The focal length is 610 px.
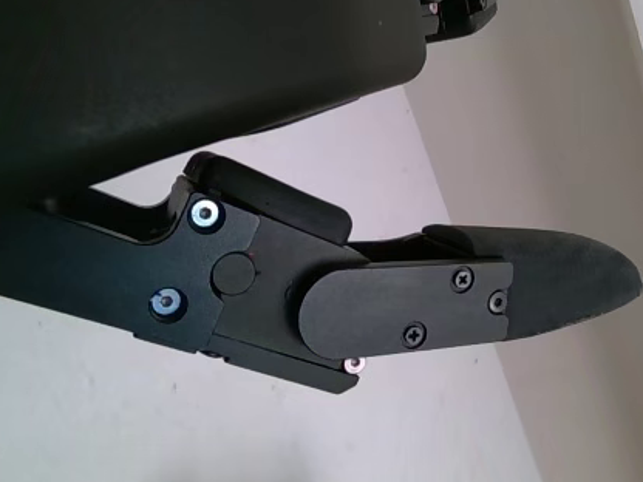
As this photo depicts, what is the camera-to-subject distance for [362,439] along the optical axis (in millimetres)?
325

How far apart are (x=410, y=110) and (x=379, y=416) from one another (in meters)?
0.26

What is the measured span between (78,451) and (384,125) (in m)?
0.32

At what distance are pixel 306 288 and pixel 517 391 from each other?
535mm

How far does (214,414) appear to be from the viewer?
0.25 m

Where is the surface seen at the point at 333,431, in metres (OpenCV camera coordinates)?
(0.006, 0.094, 0.305)

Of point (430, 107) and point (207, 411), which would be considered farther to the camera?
point (430, 107)

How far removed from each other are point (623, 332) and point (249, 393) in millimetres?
375

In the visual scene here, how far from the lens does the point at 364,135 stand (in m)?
0.41

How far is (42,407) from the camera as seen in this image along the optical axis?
0.635 feet

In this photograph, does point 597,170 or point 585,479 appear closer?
point 597,170

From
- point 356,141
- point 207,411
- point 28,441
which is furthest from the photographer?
point 356,141

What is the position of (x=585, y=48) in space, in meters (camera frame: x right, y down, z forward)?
(0.201, -0.147, 0.439)

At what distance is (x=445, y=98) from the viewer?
1.650 feet

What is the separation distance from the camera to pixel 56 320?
0.20 m

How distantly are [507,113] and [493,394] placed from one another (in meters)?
0.23

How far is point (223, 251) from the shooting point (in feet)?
0.27

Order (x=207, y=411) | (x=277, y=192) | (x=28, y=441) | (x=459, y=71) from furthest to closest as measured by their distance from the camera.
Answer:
(x=459, y=71) → (x=207, y=411) → (x=28, y=441) → (x=277, y=192)

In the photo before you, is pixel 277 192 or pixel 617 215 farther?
pixel 617 215

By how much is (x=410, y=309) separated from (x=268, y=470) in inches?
7.66

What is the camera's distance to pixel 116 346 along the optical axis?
220mm

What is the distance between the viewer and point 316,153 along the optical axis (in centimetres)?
35.7

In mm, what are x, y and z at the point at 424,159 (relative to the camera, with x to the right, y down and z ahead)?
(85, -67, 492)
